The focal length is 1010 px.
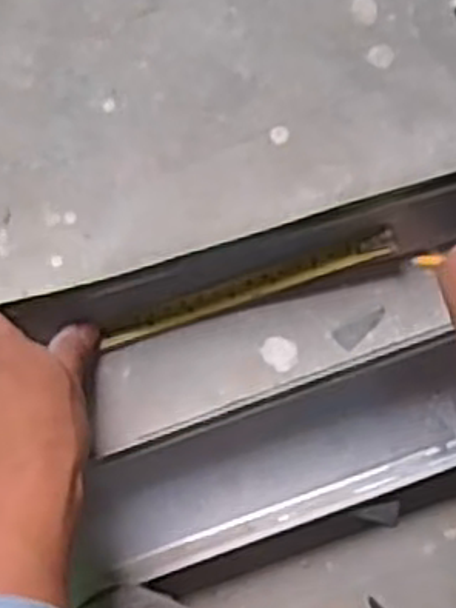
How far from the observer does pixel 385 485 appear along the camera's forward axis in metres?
0.602

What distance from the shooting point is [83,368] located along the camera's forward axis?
0.561 meters

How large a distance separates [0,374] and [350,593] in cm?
24.3

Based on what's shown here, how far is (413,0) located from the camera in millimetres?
611

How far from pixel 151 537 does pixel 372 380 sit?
0.522ft

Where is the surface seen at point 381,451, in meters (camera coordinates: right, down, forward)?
(0.090, 0.088, 0.602)

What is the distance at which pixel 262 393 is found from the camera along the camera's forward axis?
23.34 inches

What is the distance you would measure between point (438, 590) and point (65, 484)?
0.254 metres

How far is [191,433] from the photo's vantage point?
594 millimetres

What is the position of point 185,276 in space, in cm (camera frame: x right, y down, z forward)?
(-2.5, -1.6, 59.4)

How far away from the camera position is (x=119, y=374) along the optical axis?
0.584 m

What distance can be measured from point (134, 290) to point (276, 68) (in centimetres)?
15.1

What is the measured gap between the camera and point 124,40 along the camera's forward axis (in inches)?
23.45

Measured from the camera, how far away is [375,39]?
0.608 m

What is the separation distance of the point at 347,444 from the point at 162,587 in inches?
5.39

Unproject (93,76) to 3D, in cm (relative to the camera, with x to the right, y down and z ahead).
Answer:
(-7.8, -13.1, 59.3)

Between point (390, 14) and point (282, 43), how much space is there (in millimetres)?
65

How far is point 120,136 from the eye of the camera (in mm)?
592
